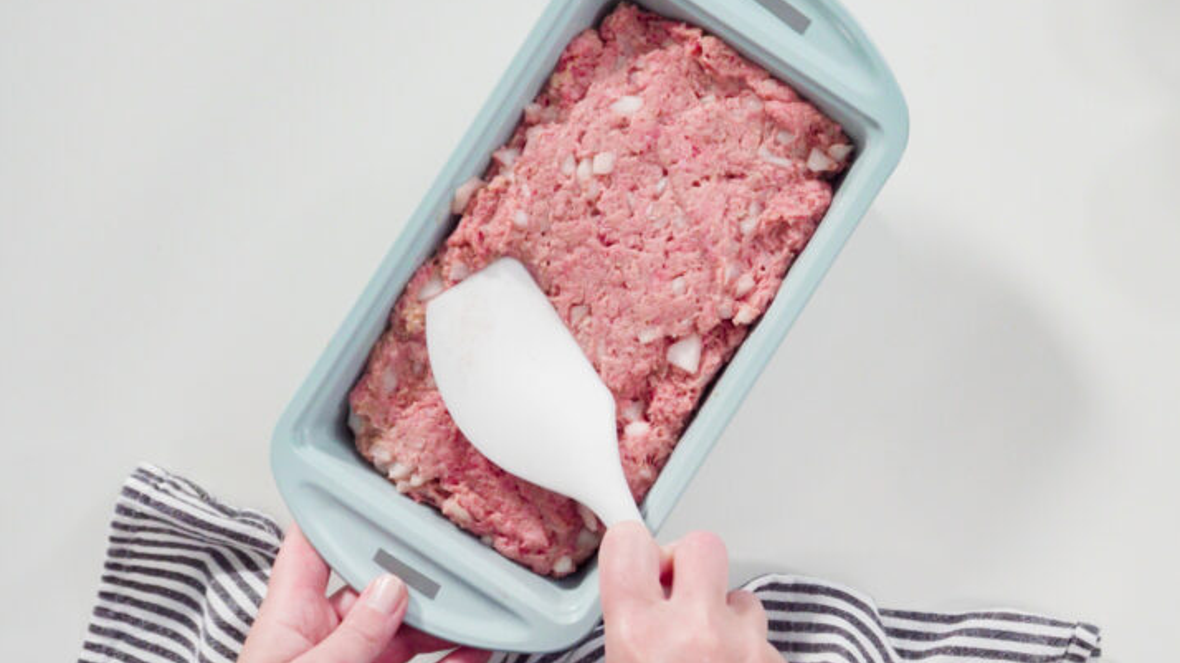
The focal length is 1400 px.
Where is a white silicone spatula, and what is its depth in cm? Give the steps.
Position in the image: (526, 391)
Edge pixels: (455, 288), (618, 519)
Size in the image = √((618 - 455)² + (519 - 288)²) = 283 px
True size ≈ 10.0 cm
Depth = focal length × true size / size in the image = 1400 × 10.0 / 283 = 49.5 cm
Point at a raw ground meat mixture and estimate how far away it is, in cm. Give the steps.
Position in the image: (613, 258)
Edge pixels: (442, 511), (746, 65)
Size in the image = √((746 - 442)² + (511 - 65)²) = 540 px
True size ≈ 19.6 cm
Depth = focal length × true size / size in the image = 1400 × 19.6 / 540 = 50.8 cm
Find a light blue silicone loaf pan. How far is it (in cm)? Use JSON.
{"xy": [580, 2], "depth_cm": 49.8}
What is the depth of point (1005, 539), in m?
0.61
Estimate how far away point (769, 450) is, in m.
0.60
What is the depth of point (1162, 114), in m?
0.61
